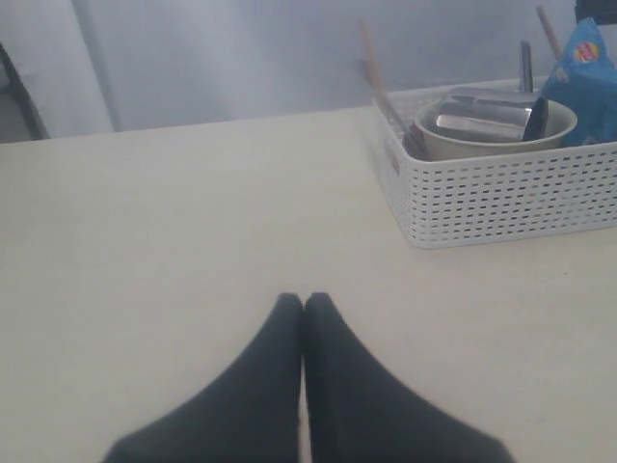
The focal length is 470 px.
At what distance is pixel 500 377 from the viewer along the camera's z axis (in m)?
0.309

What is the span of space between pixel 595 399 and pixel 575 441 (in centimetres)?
3.5

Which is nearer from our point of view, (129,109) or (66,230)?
(66,230)

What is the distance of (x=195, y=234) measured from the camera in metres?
0.457

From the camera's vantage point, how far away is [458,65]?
2.433ft

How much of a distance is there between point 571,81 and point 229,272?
13.38 inches

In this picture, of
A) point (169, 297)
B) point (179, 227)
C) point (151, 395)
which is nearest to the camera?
point (151, 395)

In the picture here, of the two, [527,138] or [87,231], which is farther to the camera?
[87,231]

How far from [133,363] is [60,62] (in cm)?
53.4

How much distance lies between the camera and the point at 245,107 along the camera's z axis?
2.475 ft

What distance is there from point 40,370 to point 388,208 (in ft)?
1.064

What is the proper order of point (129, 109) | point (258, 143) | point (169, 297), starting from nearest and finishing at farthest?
point (169, 297)
point (258, 143)
point (129, 109)

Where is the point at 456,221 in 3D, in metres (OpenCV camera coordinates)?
(0.128, 0.009, 0.405)

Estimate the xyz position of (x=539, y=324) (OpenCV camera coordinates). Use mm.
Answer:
(167, 82, 344)

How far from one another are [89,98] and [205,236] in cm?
40.7

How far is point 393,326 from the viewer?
34.9 centimetres

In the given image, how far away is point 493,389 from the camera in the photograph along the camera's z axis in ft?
0.992

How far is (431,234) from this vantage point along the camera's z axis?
411 mm

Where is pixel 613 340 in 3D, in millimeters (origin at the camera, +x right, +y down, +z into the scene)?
(210, 89, 328)

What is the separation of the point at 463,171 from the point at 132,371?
0.285 metres

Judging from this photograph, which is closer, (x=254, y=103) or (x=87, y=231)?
(x=87, y=231)

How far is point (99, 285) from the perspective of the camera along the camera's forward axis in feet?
1.325

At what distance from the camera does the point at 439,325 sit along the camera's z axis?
348mm
